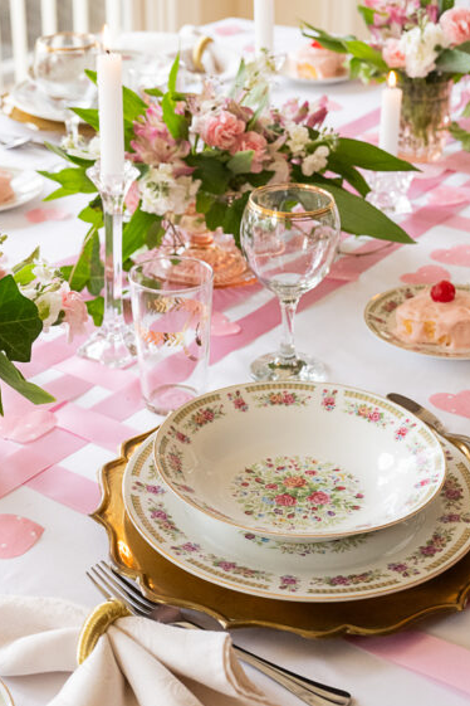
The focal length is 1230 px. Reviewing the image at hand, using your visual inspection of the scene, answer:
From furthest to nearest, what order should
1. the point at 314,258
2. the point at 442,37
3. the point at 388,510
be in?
the point at 442,37, the point at 314,258, the point at 388,510

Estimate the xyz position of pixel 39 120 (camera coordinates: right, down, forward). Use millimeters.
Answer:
(-272, -323, 1681)

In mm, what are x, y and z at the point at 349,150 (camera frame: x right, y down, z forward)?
(119, -209, 1265)

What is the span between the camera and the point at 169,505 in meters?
0.89

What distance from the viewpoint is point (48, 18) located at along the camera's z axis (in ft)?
11.5

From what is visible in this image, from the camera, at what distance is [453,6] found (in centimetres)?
156

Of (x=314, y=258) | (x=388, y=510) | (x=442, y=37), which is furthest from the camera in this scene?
(x=442, y=37)

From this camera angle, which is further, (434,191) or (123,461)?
(434,191)

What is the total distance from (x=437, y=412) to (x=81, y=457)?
31 cm

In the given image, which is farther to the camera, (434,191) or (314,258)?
(434,191)

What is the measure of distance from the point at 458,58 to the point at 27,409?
29.5 inches

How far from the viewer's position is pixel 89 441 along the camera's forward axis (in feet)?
3.36

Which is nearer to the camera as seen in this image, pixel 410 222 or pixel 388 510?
pixel 388 510

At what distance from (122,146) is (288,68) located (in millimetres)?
785

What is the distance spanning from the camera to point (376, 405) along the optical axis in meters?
0.97

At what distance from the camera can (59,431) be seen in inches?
40.9

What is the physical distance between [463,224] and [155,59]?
60 centimetres

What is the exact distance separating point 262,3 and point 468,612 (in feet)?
2.95

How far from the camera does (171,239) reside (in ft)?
4.14

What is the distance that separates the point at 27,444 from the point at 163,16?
240cm

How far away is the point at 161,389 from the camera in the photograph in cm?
106

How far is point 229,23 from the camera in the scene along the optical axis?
83.7 inches

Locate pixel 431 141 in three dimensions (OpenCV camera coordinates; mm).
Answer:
(254, -273, 1586)
